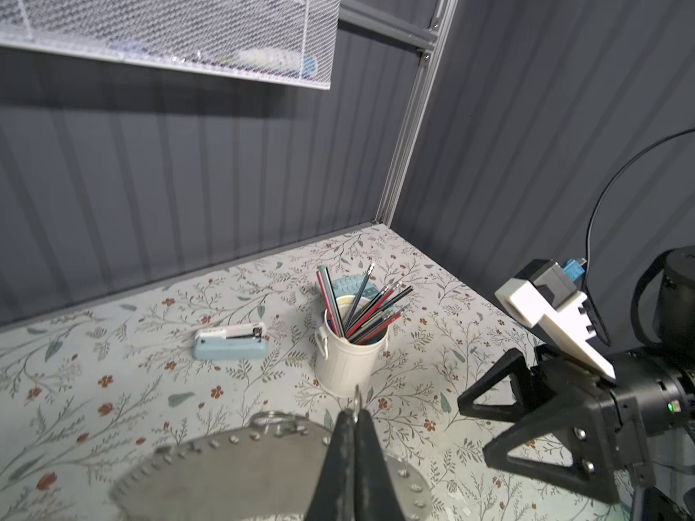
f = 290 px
The camera sees the spot at (338, 347) at a depth of 15.4 inches.
The camera is separated from the spot at (694, 405) by 8.2 inches.
The estimated distance from the spot at (529, 170) to the spot at (694, 405) is 20.7 inches.
